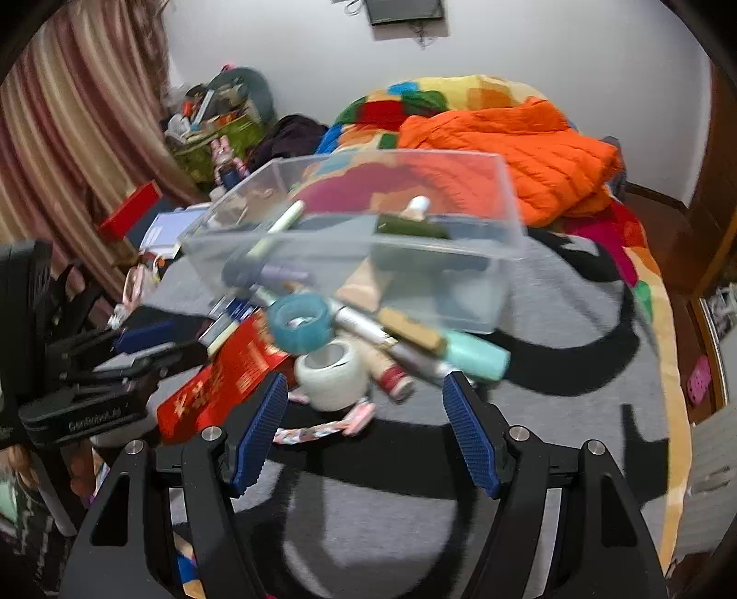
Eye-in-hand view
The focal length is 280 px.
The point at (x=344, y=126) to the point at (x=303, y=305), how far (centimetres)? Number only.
76.5
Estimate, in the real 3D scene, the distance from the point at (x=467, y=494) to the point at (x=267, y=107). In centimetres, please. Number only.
199.8
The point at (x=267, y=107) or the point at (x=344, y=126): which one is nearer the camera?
point at (x=344, y=126)
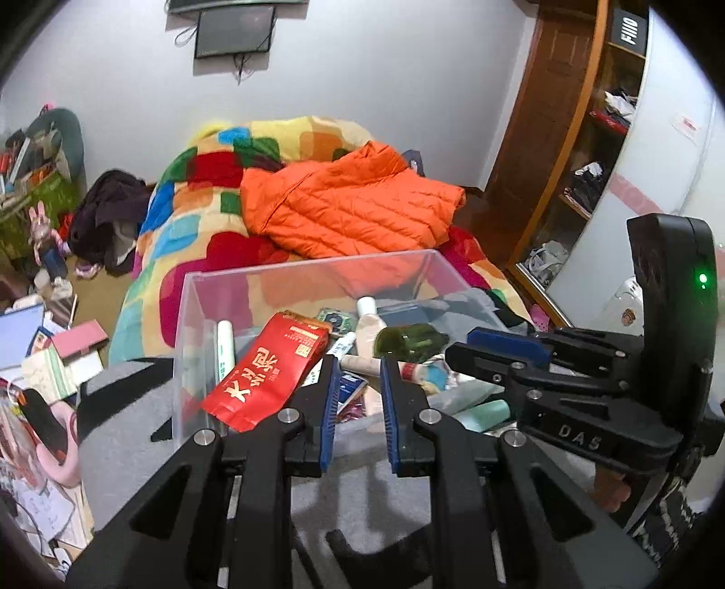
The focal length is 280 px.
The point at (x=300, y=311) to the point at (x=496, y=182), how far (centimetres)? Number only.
242.9
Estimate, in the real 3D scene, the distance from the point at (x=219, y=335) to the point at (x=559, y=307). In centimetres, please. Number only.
155.1
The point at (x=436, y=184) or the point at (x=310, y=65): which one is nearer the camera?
point at (x=436, y=184)
